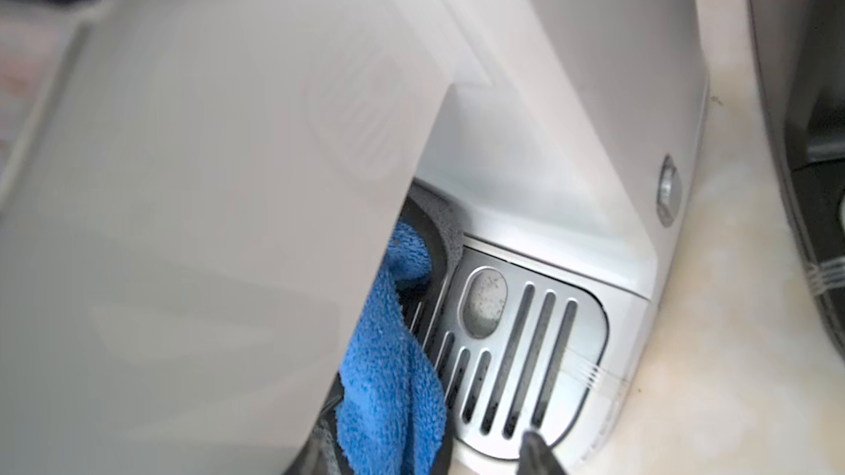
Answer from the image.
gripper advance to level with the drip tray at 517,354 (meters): 0.085
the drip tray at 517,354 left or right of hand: right
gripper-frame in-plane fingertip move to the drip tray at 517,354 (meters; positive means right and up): 0.037, -0.054
